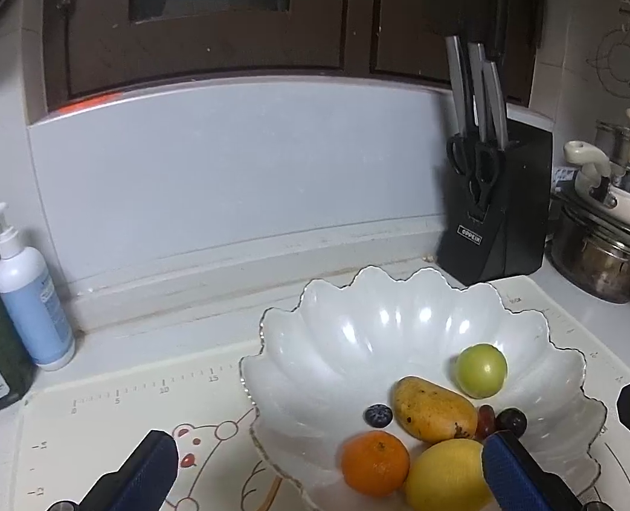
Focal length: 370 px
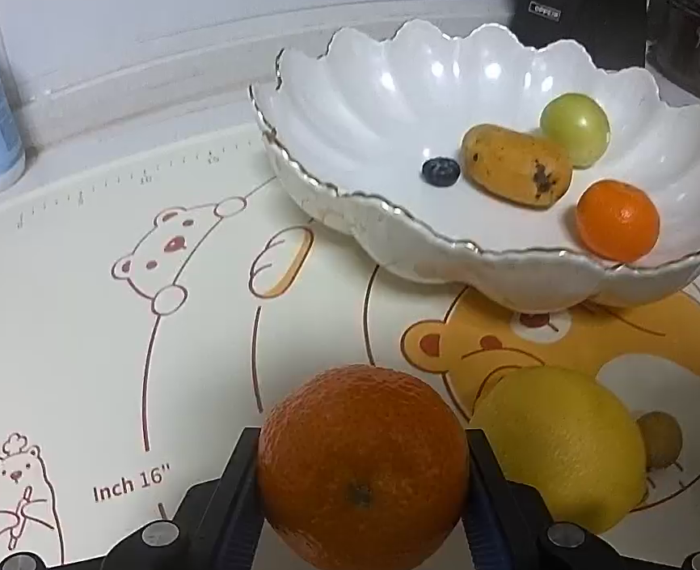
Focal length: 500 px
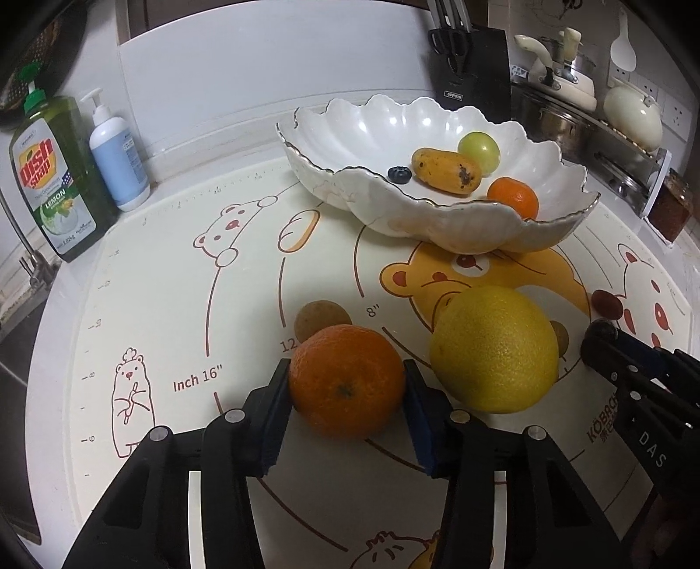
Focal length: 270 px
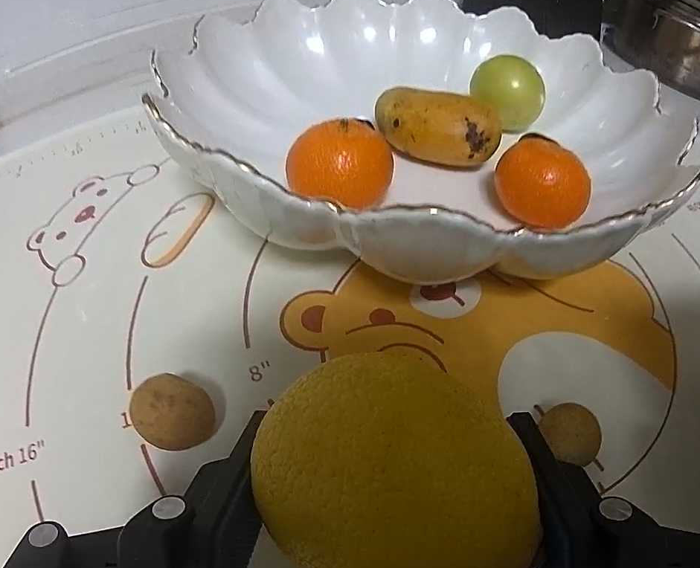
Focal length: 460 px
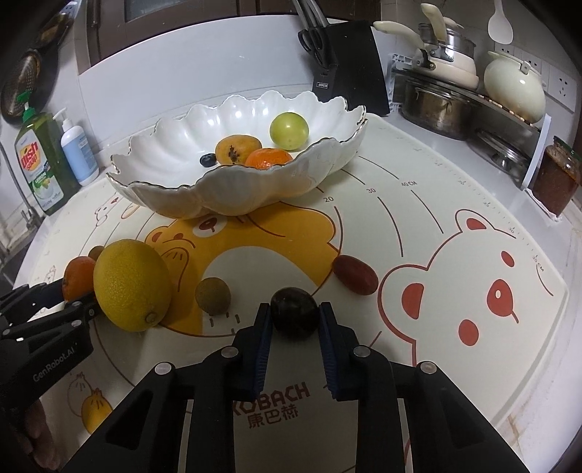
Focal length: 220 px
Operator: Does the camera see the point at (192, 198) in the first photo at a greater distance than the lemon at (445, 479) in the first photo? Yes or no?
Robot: yes
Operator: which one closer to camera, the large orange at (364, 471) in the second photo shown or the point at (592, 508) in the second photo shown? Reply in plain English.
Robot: Should be the large orange at (364, 471) in the second photo shown.
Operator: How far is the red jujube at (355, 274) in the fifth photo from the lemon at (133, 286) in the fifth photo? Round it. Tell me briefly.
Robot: Approximately 13 cm.
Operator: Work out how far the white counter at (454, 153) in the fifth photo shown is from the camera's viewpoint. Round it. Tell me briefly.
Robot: Roughly 31 cm from the viewpoint.
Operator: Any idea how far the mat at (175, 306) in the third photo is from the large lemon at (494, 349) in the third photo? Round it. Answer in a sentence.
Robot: It's about 19 cm.
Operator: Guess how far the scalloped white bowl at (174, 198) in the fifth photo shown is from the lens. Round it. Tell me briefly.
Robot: Depth: 13 cm.
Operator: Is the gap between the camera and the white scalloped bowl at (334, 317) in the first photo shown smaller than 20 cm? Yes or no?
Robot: no
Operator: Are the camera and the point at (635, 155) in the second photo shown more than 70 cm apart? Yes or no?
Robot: no
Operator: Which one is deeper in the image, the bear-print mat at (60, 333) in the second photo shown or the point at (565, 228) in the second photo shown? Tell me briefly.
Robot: The point at (565, 228) in the second photo shown.
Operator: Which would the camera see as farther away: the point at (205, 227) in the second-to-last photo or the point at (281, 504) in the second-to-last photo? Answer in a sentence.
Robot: The point at (205, 227) in the second-to-last photo lies farther out.
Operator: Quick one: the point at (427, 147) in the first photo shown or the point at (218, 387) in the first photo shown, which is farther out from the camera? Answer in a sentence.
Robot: The point at (427, 147) in the first photo shown is the more distant one.
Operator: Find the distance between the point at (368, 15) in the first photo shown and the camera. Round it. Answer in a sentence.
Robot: I'd say 43 cm.
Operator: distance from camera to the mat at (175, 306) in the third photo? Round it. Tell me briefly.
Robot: Close to 16 cm.
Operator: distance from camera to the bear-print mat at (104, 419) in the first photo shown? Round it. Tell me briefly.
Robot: Depth: 27 cm.
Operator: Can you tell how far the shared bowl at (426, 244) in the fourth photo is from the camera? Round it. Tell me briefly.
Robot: 13 cm or so.
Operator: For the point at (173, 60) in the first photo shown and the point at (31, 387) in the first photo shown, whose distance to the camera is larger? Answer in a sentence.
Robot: The point at (173, 60) in the first photo shown is further.
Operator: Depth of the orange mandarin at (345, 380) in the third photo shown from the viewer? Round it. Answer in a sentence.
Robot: Its depth is about 9 cm.
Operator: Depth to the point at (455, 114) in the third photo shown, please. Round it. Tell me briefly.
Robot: Estimated at 27 cm.
